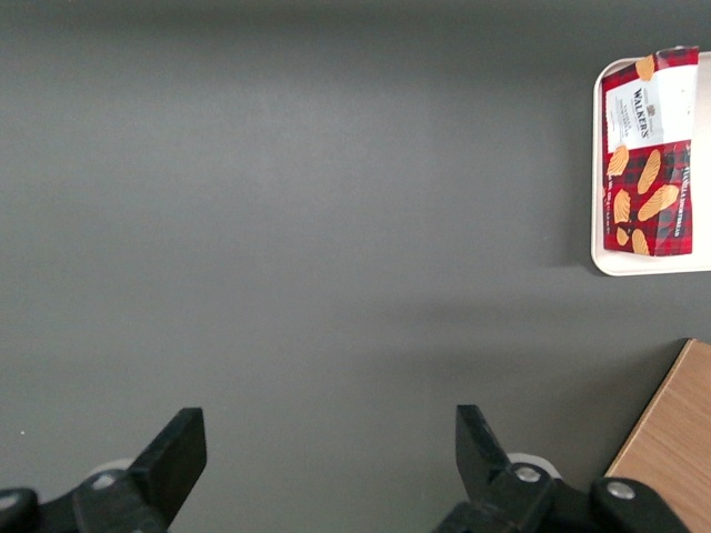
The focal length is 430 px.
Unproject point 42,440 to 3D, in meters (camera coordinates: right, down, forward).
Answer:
(-0.469, 0.249, 0.636)

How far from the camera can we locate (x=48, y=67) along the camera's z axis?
1.789 feet

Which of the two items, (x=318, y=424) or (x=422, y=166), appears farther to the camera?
(x=318, y=424)

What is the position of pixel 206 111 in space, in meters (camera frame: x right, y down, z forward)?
(-0.195, -0.205, 0.547)

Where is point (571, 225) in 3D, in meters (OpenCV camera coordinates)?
(0.275, -0.060, 0.555)

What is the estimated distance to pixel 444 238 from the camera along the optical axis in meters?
0.563

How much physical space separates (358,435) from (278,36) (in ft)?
1.778

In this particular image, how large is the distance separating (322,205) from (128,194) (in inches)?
10.22

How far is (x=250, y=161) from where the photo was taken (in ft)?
1.823

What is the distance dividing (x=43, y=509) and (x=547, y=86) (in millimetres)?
597

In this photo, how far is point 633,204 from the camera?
0.489 metres

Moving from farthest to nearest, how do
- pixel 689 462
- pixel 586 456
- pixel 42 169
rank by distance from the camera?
pixel 586 456 → pixel 42 169 → pixel 689 462

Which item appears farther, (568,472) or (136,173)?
(568,472)

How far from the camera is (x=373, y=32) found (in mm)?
524

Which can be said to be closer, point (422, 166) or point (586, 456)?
point (422, 166)

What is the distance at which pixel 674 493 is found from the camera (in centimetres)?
49.7

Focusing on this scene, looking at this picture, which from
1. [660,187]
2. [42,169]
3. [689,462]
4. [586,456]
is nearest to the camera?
[660,187]

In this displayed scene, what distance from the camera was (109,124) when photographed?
1.819 feet

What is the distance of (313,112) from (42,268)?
1.408 ft

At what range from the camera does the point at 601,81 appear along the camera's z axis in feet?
1.705

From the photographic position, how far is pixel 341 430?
61.5cm

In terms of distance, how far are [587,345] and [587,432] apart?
0.419 feet

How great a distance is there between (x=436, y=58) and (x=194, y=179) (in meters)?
0.342
